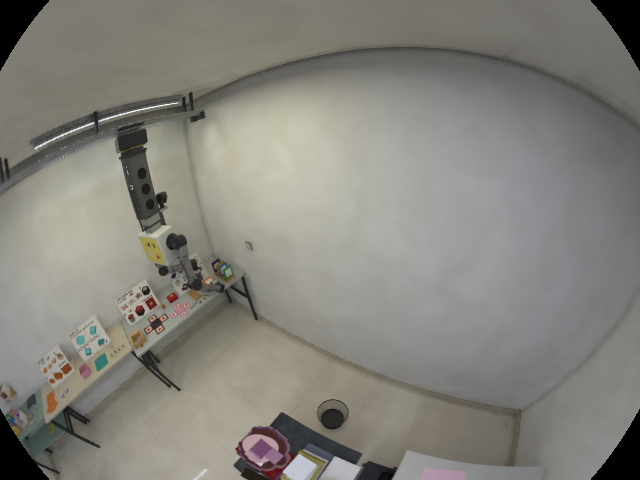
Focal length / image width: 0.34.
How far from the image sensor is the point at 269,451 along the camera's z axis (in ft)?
2.610

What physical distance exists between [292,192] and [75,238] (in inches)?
78.13

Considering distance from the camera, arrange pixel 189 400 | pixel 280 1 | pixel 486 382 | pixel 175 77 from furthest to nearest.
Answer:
pixel 189 400 > pixel 486 382 > pixel 175 77 > pixel 280 1

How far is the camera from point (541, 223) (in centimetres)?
65.5

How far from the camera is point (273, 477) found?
652mm

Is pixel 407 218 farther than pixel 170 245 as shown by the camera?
No

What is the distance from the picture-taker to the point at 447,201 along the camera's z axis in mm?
913

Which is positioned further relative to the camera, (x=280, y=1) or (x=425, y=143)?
(x=425, y=143)

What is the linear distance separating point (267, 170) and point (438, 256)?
1.216 m

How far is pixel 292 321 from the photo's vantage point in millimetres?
2212

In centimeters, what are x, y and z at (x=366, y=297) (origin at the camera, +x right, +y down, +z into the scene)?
(32.8, 40.6, 147.8)

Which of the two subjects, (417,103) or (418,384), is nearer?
(417,103)

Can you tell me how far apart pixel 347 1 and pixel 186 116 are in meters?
1.446

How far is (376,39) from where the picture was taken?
0.621 m

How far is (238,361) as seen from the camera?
2.087 metres

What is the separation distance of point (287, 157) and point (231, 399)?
2.280 m

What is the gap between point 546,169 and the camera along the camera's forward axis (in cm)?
55.1

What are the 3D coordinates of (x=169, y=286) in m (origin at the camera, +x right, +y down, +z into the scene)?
(-1.693, 0.523, 2.009)

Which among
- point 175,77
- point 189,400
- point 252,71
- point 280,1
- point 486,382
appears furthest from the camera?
point 189,400

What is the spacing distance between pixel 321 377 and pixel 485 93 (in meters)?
2.551

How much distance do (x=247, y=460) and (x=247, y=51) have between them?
2.120m

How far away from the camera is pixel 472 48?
18.73 inches

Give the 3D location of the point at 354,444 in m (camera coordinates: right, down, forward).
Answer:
(0.303, 1.794, 1.297)
